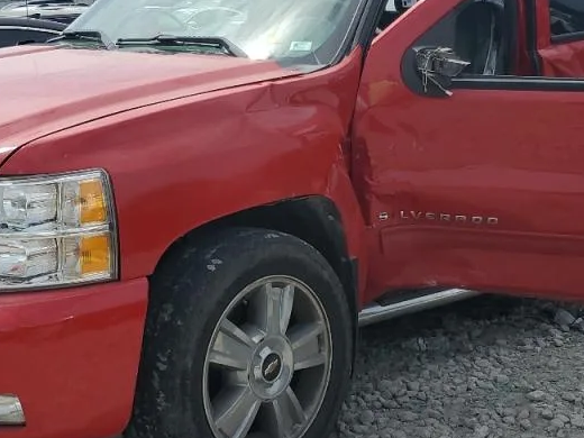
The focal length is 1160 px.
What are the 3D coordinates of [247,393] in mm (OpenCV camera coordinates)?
(-139, 552, 3664)

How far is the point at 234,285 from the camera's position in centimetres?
352

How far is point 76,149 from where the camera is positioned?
10.6 ft

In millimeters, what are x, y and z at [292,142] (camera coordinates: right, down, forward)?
(2, -251, 3769)

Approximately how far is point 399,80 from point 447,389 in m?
1.36

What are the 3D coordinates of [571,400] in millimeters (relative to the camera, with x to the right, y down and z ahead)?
(1094, 710, 4513)

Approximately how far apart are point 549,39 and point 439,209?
1055 millimetres

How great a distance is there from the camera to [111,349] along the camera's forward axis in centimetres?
328

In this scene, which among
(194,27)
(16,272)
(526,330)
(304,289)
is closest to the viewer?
(16,272)

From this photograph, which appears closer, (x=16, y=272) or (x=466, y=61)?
(x=16, y=272)

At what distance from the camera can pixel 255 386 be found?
3687mm

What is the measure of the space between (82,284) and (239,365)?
0.63m

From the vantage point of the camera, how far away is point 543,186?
13.7ft

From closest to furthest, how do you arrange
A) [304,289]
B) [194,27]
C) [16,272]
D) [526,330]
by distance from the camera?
1. [16,272]
2. [304,289]
3. [194,27]
4. [526,330]

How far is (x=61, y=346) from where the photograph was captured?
3.19 metres

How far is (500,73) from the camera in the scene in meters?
4.58

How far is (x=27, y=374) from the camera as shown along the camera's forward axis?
3.16m

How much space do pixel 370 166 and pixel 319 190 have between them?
265mm

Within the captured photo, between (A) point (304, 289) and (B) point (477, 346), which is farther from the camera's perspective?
(B) point (477, 346)

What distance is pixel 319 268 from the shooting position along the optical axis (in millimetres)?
3783

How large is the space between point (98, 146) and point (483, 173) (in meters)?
1.51

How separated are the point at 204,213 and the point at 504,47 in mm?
1703
